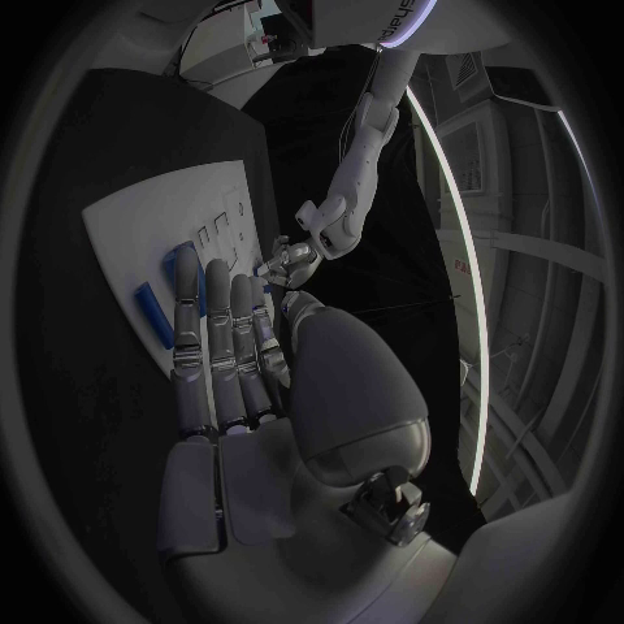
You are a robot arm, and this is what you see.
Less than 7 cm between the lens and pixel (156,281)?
Nope
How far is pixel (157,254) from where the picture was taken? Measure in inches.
4.9 in
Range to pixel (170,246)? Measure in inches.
5.5 in
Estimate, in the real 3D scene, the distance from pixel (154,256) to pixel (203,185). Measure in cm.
11.9 cm
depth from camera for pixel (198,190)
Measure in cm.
18.0 cm
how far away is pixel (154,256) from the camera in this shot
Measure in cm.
12.0 cm
